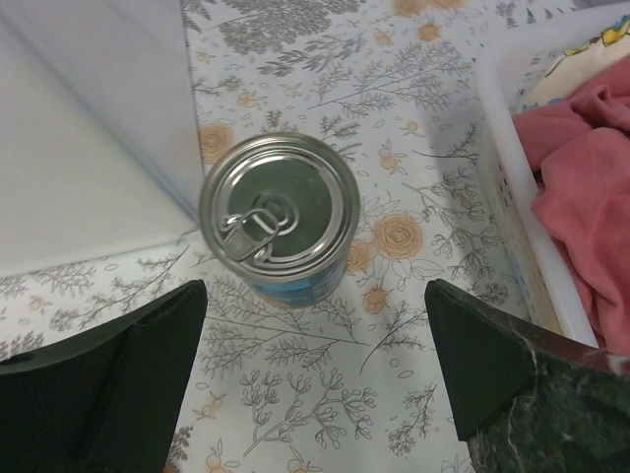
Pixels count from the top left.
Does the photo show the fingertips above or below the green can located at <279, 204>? below
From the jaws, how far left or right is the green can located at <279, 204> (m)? 0.020 meters to the left
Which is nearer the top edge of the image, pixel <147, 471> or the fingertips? the fingertips
